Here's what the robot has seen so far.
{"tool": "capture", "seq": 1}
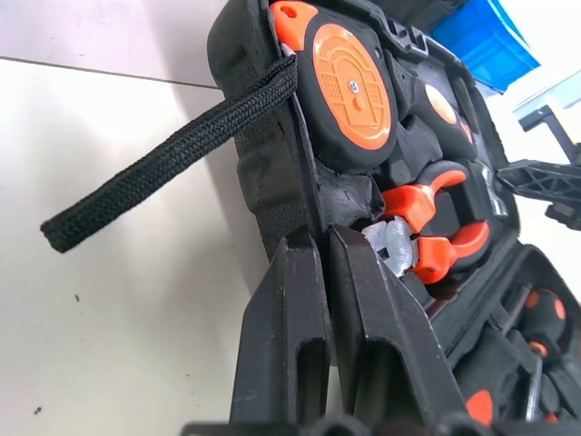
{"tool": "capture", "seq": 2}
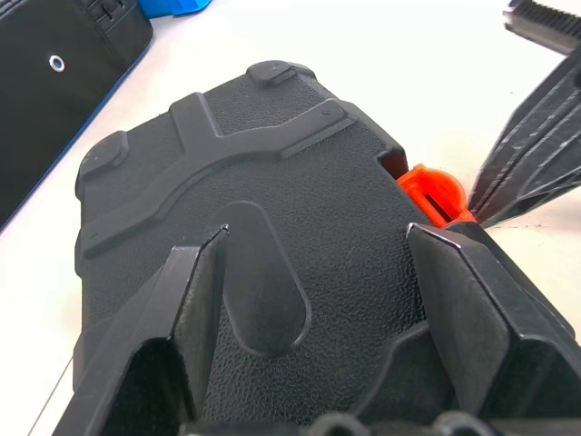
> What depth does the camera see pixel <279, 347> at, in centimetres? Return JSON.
{"estimate_cm": 10.1}
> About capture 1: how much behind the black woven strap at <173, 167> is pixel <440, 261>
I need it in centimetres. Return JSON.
{"estimate_cm": 7.5}
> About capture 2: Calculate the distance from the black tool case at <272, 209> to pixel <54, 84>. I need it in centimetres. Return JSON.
{"estimate_cm": 29.7}
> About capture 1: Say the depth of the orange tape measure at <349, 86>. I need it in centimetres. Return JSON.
{"estimate_cm": 12.3}
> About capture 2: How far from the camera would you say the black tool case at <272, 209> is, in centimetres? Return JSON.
{"estimate_cm": 13.1}
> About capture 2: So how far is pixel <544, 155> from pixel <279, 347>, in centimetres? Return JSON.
{"estimate_cm": 10.1}
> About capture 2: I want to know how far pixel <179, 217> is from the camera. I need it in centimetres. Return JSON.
{"estimate_cm": 14.9}
